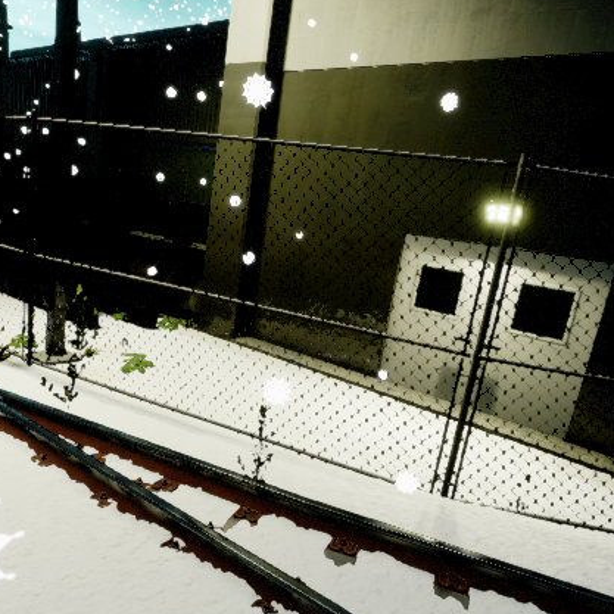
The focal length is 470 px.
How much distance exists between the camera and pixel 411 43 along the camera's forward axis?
753 centimetres

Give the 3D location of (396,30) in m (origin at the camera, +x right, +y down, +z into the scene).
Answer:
(1.42, -4.27, 7.66)

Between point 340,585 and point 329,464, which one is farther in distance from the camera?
point 329,464

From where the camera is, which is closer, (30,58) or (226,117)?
(226,117)

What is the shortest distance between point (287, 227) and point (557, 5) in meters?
5.11

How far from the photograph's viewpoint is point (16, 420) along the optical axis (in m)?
4.10

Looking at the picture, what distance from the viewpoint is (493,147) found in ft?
22.4

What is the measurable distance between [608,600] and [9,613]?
3381 millimetres

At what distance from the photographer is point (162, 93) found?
13.5m

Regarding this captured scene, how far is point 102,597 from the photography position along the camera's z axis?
251 cm

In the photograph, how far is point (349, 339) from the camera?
8.31m

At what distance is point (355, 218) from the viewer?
8176 millimetres

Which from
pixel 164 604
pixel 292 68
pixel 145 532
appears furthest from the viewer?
pixel 292 68

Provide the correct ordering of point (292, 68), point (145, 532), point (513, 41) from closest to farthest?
1. point (145, 532)
2. point (513, 41)
3. point (292, 68)

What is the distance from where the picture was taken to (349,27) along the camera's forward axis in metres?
8.15

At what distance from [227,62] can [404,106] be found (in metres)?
3.58

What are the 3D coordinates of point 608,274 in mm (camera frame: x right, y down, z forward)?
(3965, -404, 6096)

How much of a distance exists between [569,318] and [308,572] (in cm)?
522

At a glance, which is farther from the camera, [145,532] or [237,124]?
[237,124]

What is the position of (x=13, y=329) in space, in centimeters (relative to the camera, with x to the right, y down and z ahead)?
(-487, 40, 802)

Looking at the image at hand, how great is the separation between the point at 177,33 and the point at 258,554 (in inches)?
1026

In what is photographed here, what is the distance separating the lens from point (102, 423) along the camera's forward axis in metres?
4.60

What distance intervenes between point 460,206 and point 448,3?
292 centimetres
